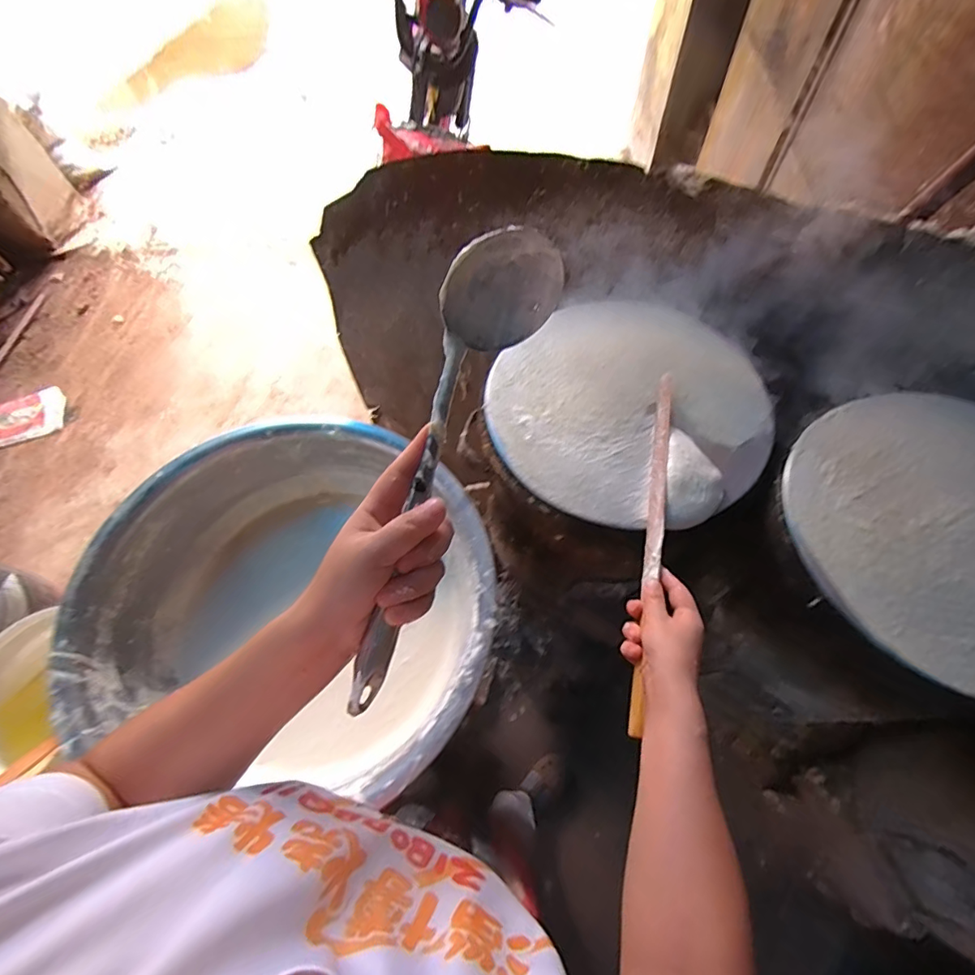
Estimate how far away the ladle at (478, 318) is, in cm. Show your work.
Edges: (559, 252), (346, 712)
Actual size ≈ 34.1 cm
Size in pixels = √((559 - 346)² + (712 - 252)²) = 507 px
Focal length ≈ 480 px
Depth = focal length · actual size / size in pixels = 480 · 34.1 / 507 = 32.3 cm
